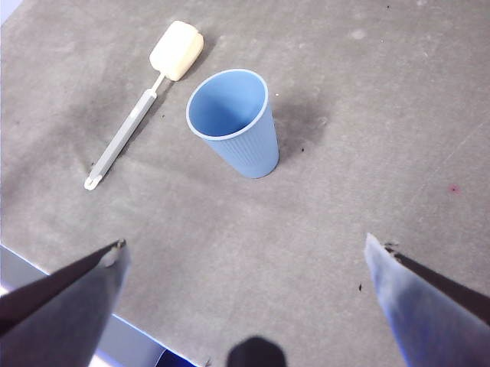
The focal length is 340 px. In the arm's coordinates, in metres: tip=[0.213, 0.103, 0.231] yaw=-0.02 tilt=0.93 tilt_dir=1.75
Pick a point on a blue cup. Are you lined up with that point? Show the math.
Blue cup: at (228, 114)
Where the gripper would land if it went straight down: (309, 330)
Offset right in the picture ≈ -0.065 m
Offset up in the picture ≈ 0.217 m
Picture right, in the arm's axes = (cos(yaw), sin(yaw)) = (cos(-0.02), sin(-0.02)) = (1.000, -0.020)
Picture up, in the arm's axes = (-sin(yaw), cos(yaw)) = (0.020, 1.000)
Move = offset right · picture right + offset up · picture up = -0.065 · (1.000, -0.020) + 0.217 · (0.020, 1.000) = (-0.061, 0.218) m
Goal = tip + move = (0.213, 0.103) + (-0.061, 0.218) = (0.152, 0.321) m
Length of the move = √((-0.061)² + 0.218²) = 0.226 m
Lined up (within 0.02 m)? 0.226 ≥ 0.02, so no
